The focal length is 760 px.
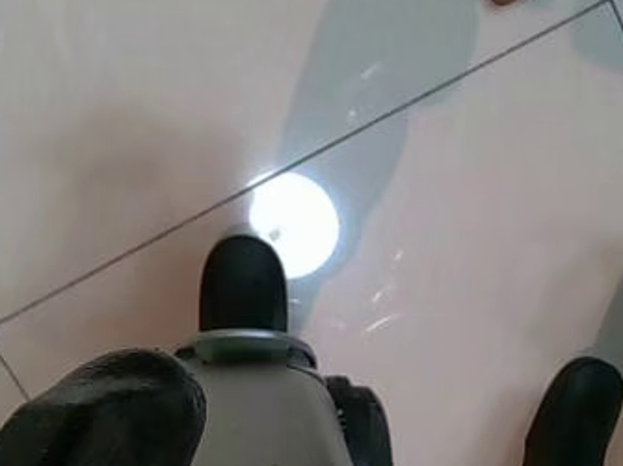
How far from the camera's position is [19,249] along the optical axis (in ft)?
2.010

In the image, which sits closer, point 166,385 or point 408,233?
point 166,385

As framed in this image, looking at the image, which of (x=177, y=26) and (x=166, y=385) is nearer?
(x=166, y=385)

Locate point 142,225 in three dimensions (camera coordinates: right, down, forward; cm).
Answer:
(-13.5, -0.4, 62.2)

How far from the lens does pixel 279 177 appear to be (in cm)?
62.8

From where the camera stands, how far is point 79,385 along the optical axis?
0.280 feet

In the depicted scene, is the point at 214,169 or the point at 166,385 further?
the point at 214,169

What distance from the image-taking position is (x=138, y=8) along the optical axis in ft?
2.009

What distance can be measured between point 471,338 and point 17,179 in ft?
1.281

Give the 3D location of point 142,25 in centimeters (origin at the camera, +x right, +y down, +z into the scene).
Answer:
(-12.9, -15.8, 61.3)

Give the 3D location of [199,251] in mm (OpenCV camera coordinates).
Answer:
(-90, 17, 626)

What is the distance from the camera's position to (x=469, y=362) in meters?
0.649

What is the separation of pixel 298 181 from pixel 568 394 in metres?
0.296

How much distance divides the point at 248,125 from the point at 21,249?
20.3cm

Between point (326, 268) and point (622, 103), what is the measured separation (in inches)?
11.42

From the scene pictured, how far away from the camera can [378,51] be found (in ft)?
2.063

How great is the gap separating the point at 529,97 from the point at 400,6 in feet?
0.426

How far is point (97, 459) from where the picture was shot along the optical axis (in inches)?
2.82

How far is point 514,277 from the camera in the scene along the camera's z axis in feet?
2.124

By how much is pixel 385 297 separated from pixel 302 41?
21.9 cm

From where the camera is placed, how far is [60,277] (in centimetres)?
61.7
